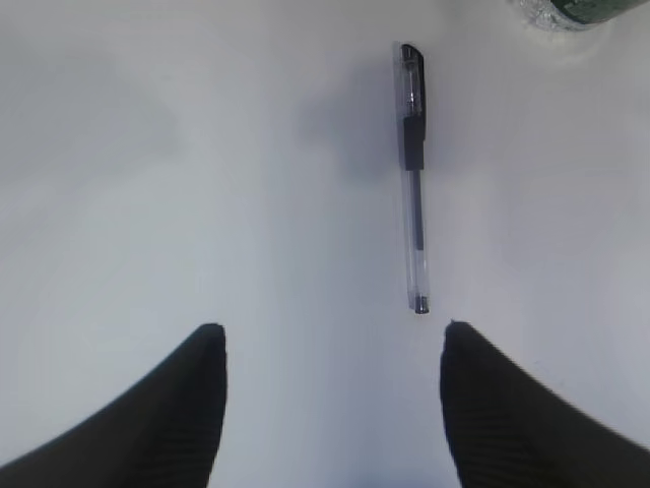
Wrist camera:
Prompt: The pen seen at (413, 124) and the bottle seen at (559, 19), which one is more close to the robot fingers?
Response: The pen

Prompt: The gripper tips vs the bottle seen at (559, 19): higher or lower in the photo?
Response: Lower

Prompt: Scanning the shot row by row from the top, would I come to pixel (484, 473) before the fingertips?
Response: No

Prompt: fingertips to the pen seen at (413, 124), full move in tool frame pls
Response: 4.6 cm to the right, 2.6 cm up, 18.0 cm forward

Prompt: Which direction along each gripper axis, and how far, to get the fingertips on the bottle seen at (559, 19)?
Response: 12.2 cm to the right, 8.0 cm up, 19.4 cm forward

